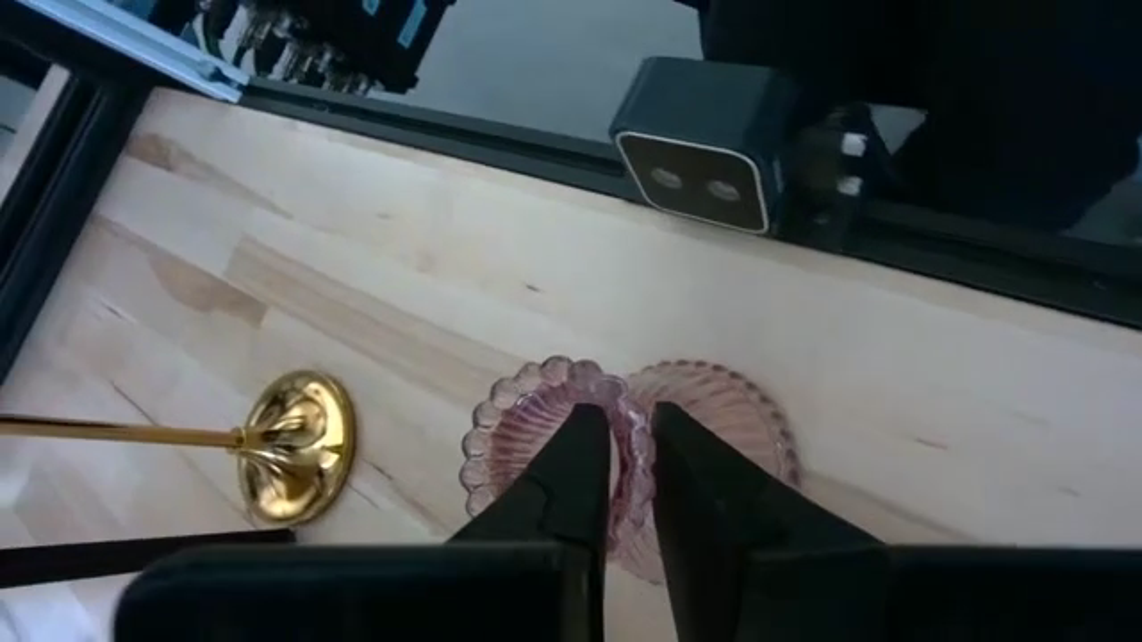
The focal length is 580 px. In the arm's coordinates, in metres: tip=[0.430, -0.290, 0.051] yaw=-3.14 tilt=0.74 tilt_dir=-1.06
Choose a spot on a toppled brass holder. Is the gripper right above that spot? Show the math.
Toppled brass holder: at (291, 444)
Where the gripper would land: (722, 456)
Gap right in the image ≈ -0.183 m
Gap up in the image ≈ 0.008 m
Image right, in the arm's axes = (cos(yaw), sin(yaw)) = (cos(-3.14), sin(-3.14)) = (-1.000, -0.002)
Image up, in the arm's axes = (-sin(yaw), cos(yaw)) = (0.002, -1.000)
Move = gap right * image right + gap up * image up = -0.183 * (-1.000, -0.002) + 0.008 * (0.002, -1.000) = (0.183, -0.008) m
New position = tip + move = (0.430, -0.290) + (0.183, -0.008) = (0.613, -0.298) m
Length of the move = sqrt(0.183^2 + (-0.008)^2) = 0.183 m
Lined up (within 0.02 m)? 0.183 >= 0.02, so no
